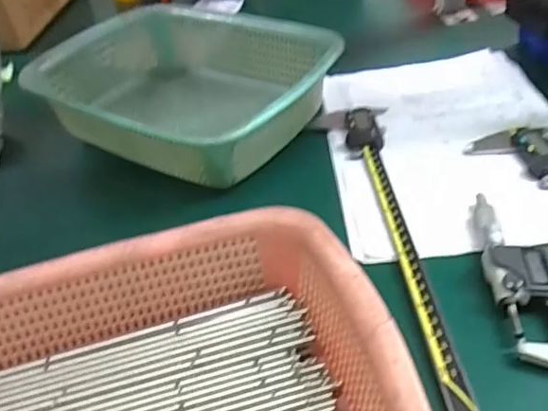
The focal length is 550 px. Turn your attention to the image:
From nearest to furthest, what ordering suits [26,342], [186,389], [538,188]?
[186,389] → [26,342] → [538,188]

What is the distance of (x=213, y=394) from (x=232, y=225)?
0.107 metres

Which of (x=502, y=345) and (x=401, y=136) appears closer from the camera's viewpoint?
(x=502, y=345)

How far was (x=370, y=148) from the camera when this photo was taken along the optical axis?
0.510 metres

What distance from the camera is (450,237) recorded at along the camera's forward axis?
41.9 cm

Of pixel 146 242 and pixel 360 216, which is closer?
pixel 146 242

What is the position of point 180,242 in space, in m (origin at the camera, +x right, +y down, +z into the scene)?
(-0.062, 0.025, 0.360)

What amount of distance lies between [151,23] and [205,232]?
14.92 inches

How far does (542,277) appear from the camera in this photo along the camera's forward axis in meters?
0.357

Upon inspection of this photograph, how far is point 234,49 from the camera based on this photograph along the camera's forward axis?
63.4cm

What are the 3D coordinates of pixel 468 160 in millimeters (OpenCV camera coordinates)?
(173, -40, 488)

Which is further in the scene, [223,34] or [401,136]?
[223,34]

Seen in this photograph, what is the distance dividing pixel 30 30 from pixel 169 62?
277mm

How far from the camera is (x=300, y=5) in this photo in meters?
0.886

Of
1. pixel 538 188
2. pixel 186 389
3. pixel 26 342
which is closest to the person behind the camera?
pixel 186 389

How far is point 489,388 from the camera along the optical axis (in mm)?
323

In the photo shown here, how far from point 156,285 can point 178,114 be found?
273mm

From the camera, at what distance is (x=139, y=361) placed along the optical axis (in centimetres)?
34.5

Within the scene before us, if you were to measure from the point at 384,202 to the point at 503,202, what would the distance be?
9.5 centimetres

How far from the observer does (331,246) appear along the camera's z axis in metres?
0.332

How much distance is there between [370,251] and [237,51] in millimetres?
321

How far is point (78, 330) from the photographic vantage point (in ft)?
1.223

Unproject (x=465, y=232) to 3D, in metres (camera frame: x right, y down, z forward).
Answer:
(0.147, 0.021, 0.421)
